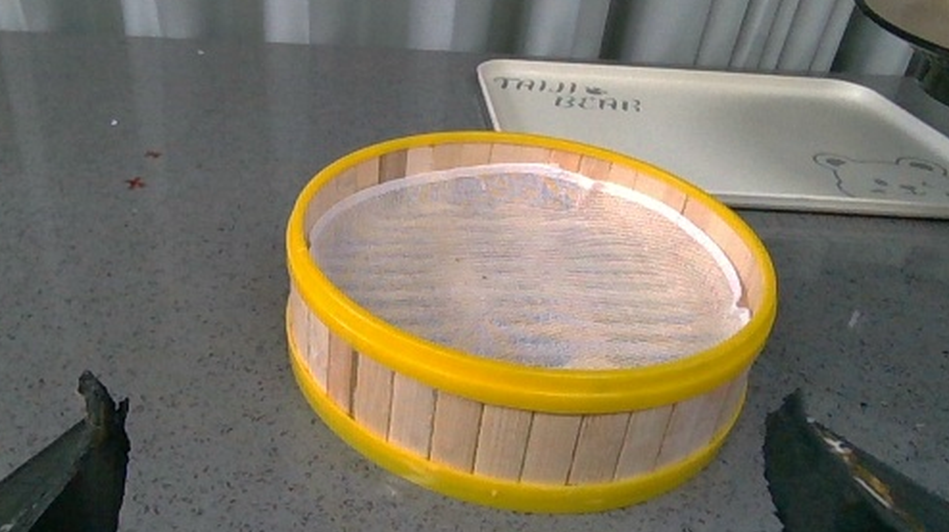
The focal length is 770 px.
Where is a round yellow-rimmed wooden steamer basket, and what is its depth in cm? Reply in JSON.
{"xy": [483, 431], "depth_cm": 27.9}
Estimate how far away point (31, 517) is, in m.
0.075
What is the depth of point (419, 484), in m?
0.303
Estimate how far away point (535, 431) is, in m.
0.274
